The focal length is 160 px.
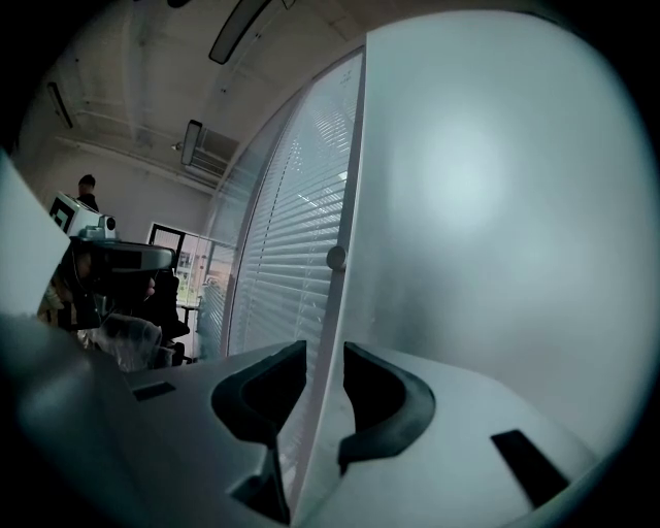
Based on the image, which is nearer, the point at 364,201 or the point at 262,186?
the point at 364,201

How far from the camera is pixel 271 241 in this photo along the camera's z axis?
40.3 cm

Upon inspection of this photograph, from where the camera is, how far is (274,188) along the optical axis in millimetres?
470

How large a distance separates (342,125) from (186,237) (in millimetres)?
4676

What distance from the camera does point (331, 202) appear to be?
278 millimetres

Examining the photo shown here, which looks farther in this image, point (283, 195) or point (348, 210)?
point (283, 195)

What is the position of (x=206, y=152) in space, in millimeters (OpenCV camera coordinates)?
(-2455, -2318, 2304)

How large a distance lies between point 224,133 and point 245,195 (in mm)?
3072

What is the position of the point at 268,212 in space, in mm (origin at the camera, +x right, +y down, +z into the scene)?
(-180, -162, 457)

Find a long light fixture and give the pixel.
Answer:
[239, 32]

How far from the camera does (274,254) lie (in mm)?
378

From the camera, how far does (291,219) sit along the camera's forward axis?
0.360 metres

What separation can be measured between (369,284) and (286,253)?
8.29 inches

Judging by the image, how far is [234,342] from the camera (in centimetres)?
43.5

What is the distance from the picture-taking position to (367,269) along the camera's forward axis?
0.209m

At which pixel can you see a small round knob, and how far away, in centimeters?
[336,257], 21.3 centimeters

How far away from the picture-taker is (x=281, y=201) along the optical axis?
0.419 meters

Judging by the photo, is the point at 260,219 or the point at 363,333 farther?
the point at 260,219

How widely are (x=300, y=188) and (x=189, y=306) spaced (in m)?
1.864
